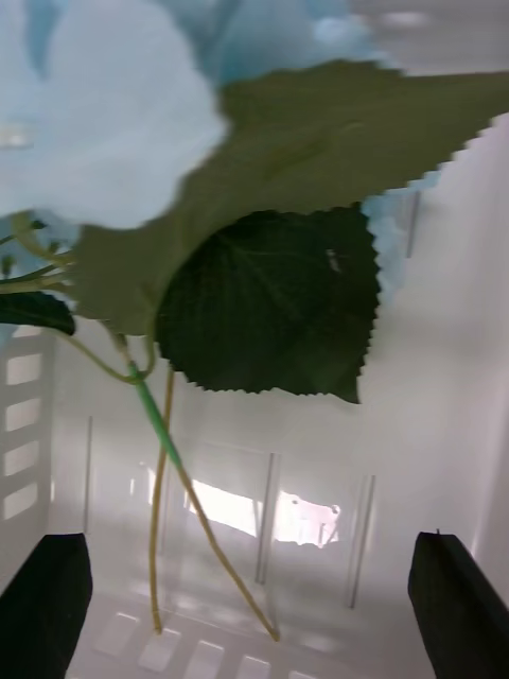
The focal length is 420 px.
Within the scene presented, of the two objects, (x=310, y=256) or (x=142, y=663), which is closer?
(x=310, y=256)

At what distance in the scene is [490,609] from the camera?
0.080m

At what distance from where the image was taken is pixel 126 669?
0.204 meters

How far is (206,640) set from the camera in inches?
8.73

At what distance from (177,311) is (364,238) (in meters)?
0.072

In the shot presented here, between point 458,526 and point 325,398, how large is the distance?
8.5 centimetres

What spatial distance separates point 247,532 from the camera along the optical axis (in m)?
0.220

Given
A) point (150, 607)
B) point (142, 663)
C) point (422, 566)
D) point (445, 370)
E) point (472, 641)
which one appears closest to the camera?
point (472, 641)

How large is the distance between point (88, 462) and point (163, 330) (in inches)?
5.54

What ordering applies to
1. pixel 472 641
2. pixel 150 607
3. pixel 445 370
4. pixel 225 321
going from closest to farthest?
pixel 472 641, pixel 225 321, pixel 445 370, pixel 150 607

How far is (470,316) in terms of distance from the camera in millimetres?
182

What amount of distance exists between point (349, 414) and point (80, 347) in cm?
15.1

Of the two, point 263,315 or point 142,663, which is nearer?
point 263,315

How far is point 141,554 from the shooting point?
239 mm

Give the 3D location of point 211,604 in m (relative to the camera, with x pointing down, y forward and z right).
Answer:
(0.148, 0.230, -0.023)

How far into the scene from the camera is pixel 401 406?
0.193 meters

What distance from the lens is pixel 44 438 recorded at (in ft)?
0.785

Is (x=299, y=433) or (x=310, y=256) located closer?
(x=310, y=256)

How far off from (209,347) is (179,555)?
14.8cm

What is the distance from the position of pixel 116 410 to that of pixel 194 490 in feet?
0.206

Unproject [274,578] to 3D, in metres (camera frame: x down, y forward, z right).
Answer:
(0.127, 0.219, 0.012)

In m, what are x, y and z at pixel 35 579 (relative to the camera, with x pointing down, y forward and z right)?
(0.052, 0.089, -0.047)

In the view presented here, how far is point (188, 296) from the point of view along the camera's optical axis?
0.141 m
